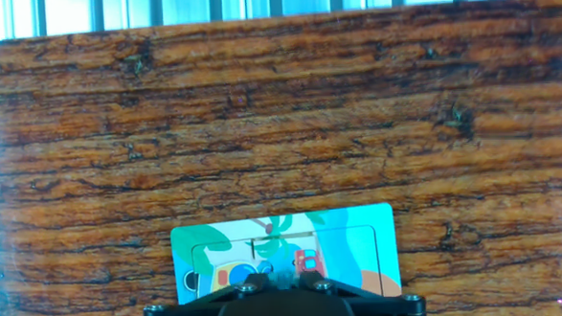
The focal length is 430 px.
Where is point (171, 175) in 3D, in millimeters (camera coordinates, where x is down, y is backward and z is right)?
(12, -295, -74)

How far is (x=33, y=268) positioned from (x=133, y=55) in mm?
163

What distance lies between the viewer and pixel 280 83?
0.953 feet

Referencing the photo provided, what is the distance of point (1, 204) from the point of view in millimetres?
302

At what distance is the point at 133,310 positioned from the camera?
11.70 inches

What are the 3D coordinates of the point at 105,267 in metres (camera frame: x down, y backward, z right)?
(0.075, -0.298, -0.120)

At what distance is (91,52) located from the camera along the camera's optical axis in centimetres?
29.7

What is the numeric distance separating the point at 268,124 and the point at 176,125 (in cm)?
6.2

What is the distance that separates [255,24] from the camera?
0.954 ft

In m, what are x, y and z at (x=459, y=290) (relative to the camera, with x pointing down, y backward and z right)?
(0.088, -0.285, 0.119)

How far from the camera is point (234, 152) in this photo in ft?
0.959

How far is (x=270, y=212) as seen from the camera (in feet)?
0.957

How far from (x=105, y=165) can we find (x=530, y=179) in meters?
0.284

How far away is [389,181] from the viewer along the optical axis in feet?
0.943

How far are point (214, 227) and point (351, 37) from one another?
0.155 meters

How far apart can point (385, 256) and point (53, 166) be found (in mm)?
233

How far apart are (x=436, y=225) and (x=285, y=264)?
10.4 centimetres

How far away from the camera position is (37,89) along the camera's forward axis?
0.300m
